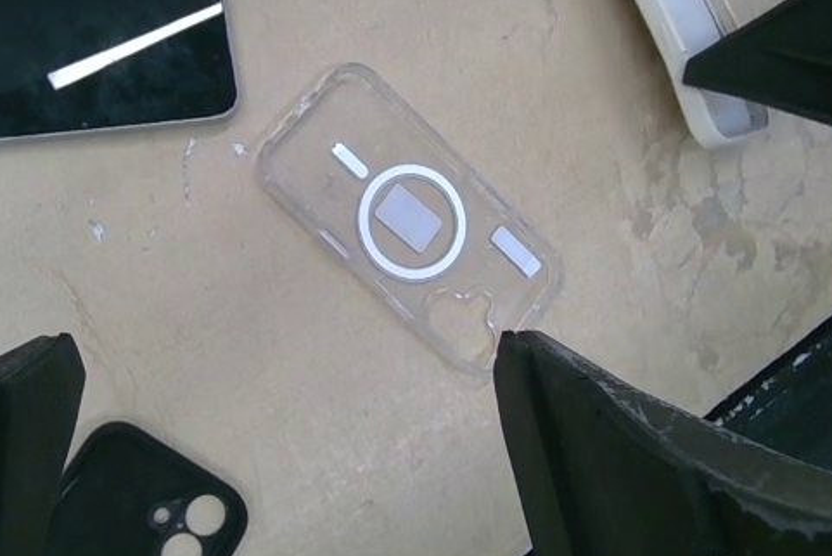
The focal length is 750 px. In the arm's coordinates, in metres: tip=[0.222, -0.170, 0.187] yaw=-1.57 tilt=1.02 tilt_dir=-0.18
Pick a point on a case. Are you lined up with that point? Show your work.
Case: pixel (362, 170)
Spot straight below the gripper: (191, 346)
Offset right in the image ≈ 0.076 m
Offset up in the image ≈ 0.081 m
Image right, in the arm's axes = (cos(yaw), sin(yaw)) = (cos(-1.57), sin(-1.57)) = (0.001, -1.000)
Image up, in the arm's axes = (-sin(yaw), cos(yaw)) = (1.000, 0.001)
Move = offset right · image right + offset up · image up = 0.076 · (0.001, -1.000) + 0.081 · (1.000, 0.001) = (0.081, -0.076) m
New position = tip + move = (0.222, -0.170) + (0.081, -0.076) = (0.303, -0.246) m
Length of the move = √(0.081² + (-0.076)²) = 0.111 m
Lined up (within 0.02 m)? 0.111 ≥ 0.02, so no
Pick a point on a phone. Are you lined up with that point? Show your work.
Phone: pixel (45, 54)
Spot straight below the gripper: (191, 346)
Offset right in the image ≈ -0.066 m
Offset up in the image ≈ 0.119 m
Image right, in the arm's axes = (cos(yaw), sin(yaw)) = (cos(-1.57), sin(-1.57)) = (0.001, -1.000)
Image up, in the arm's axes = (-sin(yaw), cos(yaw)) = (1.000, 0.001)
Move = offset right · image right + offset up · image up = -0.066 · (0.001, -1.000) + 0.119 · (1.000, 0.001) = (0.119, 0.066) m
New position = tip + move = (0.222, -0.170) + (0.119, 0.066) = (0.341, -0.104) m
Length of the move = √(0.119² + 0.066²) = 0.136 m
Lined up (within 0.02 m)? 0.136 ≥ 0.02, so no
